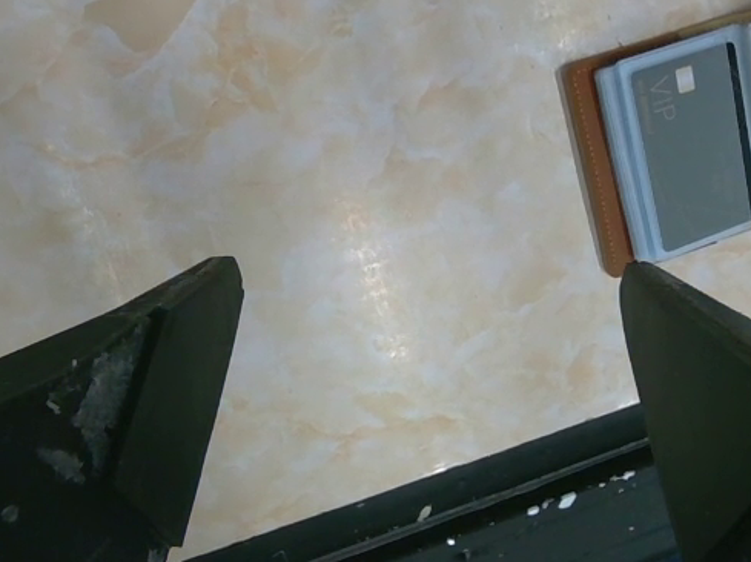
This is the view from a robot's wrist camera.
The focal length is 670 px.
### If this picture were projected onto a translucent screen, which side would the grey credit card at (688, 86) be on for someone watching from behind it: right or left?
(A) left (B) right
(A)

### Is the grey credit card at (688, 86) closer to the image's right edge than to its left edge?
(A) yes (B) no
(A)

